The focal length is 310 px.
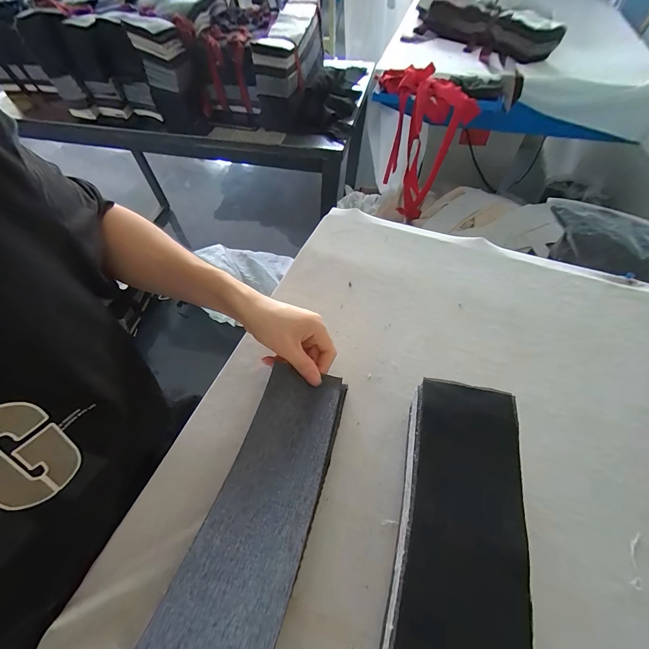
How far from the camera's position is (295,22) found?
0.790 metres

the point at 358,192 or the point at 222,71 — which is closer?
the point at 222,71

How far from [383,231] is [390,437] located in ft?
1.137

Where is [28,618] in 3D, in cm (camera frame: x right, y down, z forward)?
(-24.7, 24.6, 25.6)

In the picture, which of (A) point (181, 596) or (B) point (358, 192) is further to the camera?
(B) point (358, 192)

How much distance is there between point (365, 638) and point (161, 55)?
106.9 cm

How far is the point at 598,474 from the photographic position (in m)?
0.317

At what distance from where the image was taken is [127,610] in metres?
0.268

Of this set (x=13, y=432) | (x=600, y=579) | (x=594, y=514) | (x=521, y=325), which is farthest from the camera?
(x=521, y=325)

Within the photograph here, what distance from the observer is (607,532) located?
11.43 inches

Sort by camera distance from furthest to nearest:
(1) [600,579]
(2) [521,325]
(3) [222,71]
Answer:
1. (3) [222,71]
2. (2) [521,325]
3. (1) [600,579]

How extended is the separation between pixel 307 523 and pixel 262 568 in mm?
46

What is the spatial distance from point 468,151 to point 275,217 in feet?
4.164

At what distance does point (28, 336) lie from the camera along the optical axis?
0.218 m

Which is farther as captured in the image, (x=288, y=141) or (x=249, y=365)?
(x=288, y=141)

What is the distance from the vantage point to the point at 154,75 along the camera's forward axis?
0.748 meters

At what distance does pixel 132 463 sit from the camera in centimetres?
31.1

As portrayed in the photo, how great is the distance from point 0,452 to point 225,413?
187mm

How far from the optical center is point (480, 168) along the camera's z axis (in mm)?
1527

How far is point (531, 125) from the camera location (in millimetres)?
899

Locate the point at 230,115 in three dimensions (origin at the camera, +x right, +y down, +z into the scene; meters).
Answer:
(-0.268, -0.594, 0.871)

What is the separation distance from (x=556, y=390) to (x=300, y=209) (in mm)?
1905

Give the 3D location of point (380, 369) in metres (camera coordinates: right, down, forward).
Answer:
(0.071, 0.058, 0.391)
